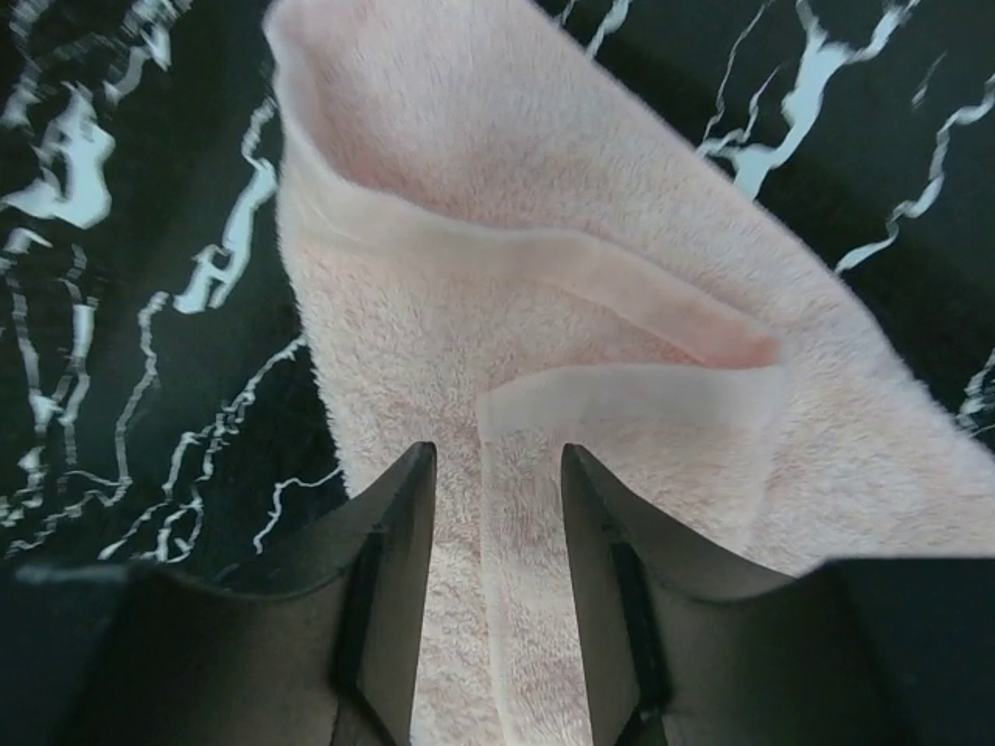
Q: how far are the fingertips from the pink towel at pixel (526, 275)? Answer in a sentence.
The separation between the fingertips and the pink towel measures 47 mm.
